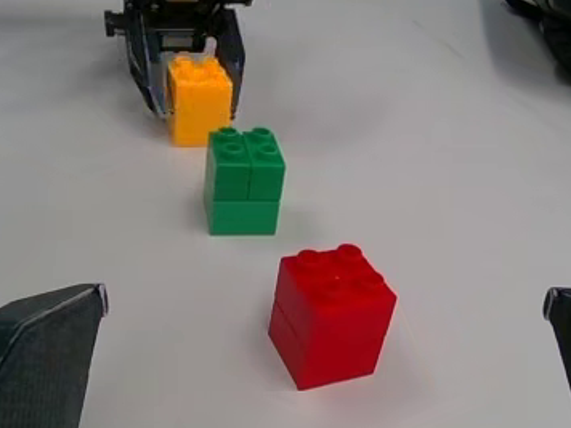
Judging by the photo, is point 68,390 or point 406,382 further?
point 406,382

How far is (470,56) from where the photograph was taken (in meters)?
0.608

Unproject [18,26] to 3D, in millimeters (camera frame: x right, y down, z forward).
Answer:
(-197, -138, 478)

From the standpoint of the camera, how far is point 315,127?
41.8 cm

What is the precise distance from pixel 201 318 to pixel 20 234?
94 mm

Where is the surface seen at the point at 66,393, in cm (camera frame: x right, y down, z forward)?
(-2.9, 2.4, 8.4)

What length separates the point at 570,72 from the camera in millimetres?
585

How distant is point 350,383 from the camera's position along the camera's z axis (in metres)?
0.234

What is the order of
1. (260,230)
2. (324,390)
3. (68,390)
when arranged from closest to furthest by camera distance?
(68,390) → (324,390) → (260,230)

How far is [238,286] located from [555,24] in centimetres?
46.5

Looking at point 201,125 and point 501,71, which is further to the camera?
point 501,71

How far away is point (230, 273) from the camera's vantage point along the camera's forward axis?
28.0 centimetres

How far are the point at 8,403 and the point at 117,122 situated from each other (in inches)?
13.05

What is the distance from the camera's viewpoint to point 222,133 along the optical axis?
300 mm

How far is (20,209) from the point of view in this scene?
0.296 meters

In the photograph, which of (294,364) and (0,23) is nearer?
(294,364)

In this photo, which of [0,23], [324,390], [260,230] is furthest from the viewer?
[0,23]

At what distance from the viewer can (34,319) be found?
76 mm

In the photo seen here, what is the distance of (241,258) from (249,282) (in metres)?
0.017

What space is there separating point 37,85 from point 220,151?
0.175 m

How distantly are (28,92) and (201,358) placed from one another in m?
0.241

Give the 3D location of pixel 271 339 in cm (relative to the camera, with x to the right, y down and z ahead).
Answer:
(-0.5, 4.9, 24.6)

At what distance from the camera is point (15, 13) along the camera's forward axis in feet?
1.637
